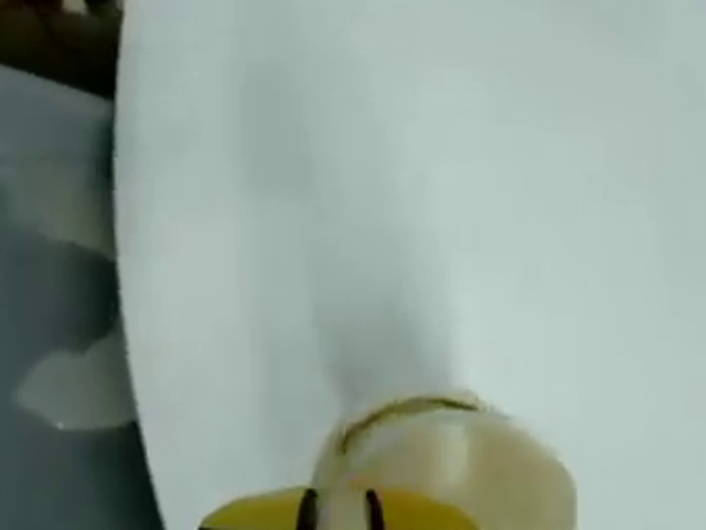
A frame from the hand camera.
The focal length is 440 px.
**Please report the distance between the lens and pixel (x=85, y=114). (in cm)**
24.8 centimetres

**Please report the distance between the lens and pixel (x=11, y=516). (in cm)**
16.9 centimetres

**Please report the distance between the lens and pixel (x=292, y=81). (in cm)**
25.2 centimetres

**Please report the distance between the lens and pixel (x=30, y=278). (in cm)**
21.6 centimetres

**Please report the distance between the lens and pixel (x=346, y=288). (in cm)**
23.2 centimetres

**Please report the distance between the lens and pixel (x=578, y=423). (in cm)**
21.7 centimetres

